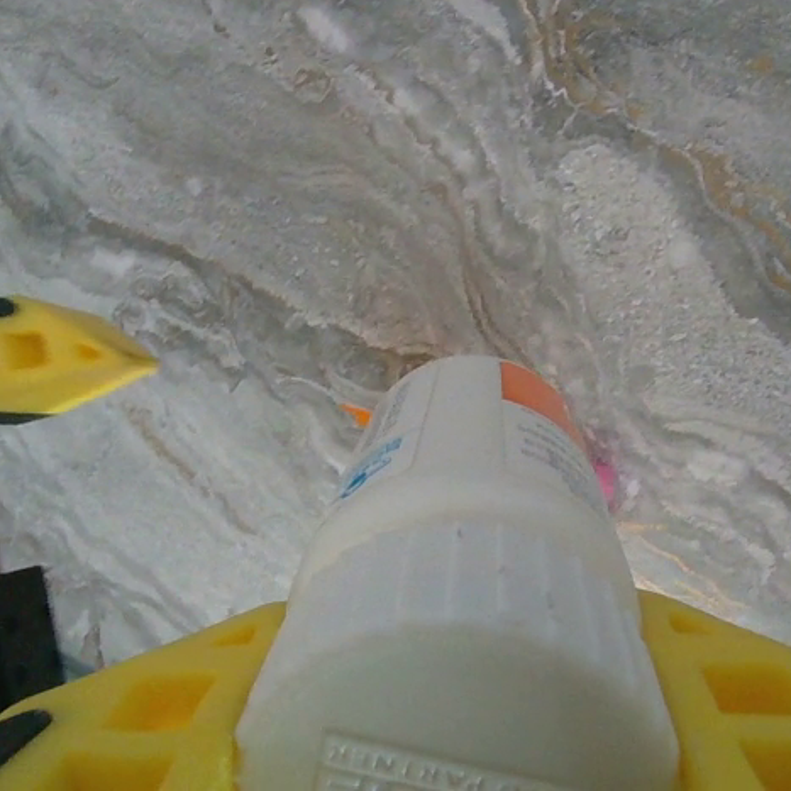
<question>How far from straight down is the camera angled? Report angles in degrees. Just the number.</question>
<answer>31</answer>
